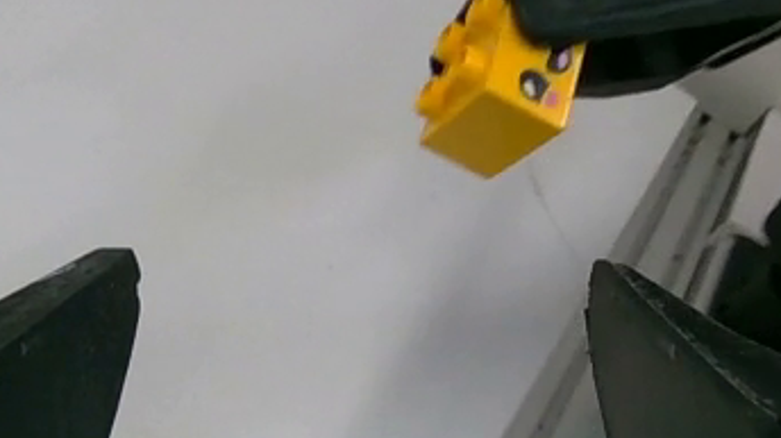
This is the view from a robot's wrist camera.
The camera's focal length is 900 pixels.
Query: 20 mm forward along the gripper axis — would that still leave it short of the yellow lego?
A: No
B: Yes
Result: B
Query: Are you pointing at the yellow lego closely enough that the miss is under 10 mm?
A: Yes
B: No
Result: B
